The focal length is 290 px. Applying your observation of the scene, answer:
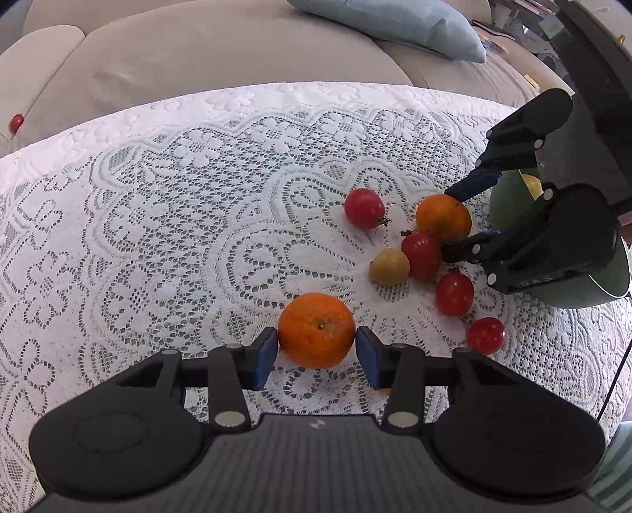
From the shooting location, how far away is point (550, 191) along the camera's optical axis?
121 millimetres

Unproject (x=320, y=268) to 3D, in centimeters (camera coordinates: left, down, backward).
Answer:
(-0.2, 0.3, -20.7)

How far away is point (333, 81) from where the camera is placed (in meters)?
0.36

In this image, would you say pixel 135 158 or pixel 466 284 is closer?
pixel 466 284

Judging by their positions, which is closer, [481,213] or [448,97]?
[481,213]

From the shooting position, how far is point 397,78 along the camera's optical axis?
0.43m

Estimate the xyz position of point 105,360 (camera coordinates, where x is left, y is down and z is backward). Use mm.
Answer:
(138, 63, -147)

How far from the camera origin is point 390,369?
0.11 meters

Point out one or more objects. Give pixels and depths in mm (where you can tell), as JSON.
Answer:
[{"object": "white lace cloth", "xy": [118, 276]}, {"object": "pale blue cushion", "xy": [395, 23], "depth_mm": 444}, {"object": "beige sofa", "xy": [197, 51], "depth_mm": 339}, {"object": "green bowl", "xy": [593, 292]}]

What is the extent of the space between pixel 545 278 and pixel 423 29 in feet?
1.97

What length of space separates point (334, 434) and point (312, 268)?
15.7 cm

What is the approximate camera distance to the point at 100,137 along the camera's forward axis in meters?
0.24

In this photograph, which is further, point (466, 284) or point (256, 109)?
point (256, 109)

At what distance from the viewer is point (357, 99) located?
329 mm

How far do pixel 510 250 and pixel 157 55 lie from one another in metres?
0.52

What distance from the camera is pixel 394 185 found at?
0.859 feet

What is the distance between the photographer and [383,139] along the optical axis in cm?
29.6

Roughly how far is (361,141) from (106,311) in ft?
0.91
